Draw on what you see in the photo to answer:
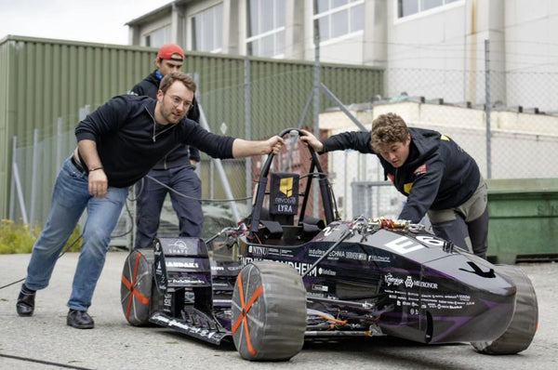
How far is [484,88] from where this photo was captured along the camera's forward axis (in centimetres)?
2220

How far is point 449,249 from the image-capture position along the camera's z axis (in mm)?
5273

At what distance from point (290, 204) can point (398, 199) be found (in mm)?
6785

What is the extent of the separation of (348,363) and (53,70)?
18.9 meters

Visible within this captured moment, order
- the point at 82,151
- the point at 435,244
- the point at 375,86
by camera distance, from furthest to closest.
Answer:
the point at 375,86 → the point at 82,151 → the point at 435,244

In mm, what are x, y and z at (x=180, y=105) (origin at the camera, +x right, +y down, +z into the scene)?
(-692, -561, 6699)

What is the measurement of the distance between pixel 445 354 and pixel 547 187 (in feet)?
21.2

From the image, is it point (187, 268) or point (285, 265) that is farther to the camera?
point (187, 268)

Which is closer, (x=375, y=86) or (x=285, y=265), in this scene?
(x=285, y=265)

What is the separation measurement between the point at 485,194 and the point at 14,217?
56.3 feet

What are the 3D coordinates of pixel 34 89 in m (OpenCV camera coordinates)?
(-5.91, -2.31, 22.98)

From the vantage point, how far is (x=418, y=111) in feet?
56.5

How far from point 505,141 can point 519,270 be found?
1107cm

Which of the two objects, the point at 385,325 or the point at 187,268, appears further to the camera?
the point at 187,268

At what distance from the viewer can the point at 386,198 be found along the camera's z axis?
1342cm

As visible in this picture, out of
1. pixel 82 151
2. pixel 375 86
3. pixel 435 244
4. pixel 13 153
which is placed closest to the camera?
pixel 435 244

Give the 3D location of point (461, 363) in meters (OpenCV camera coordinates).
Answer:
(1.08, 1.06, 5.61)

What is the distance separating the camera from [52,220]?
7031 mm

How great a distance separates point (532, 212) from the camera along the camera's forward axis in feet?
38.6

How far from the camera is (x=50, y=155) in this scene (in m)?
19.4

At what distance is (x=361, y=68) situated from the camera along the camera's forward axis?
26.5 m

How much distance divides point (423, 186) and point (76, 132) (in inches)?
97.7

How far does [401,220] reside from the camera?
5598mm
